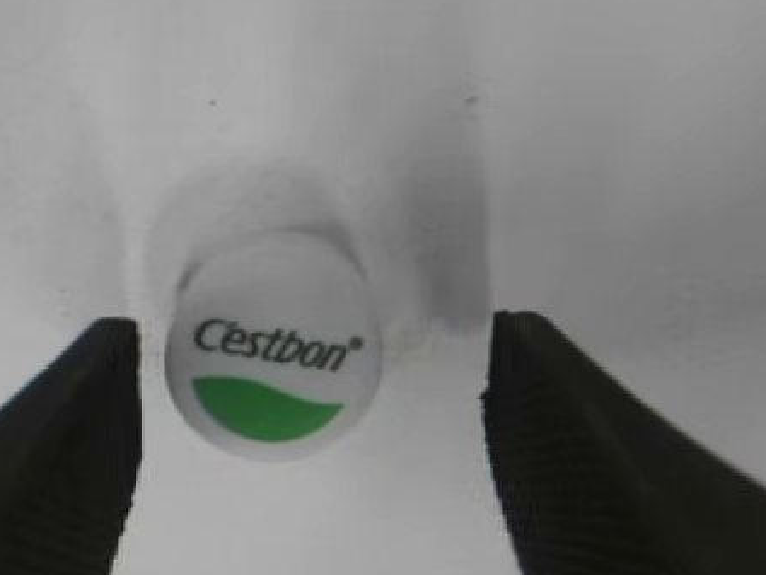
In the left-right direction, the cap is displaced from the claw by 0.7cm left.
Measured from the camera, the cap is 10.8cm away.
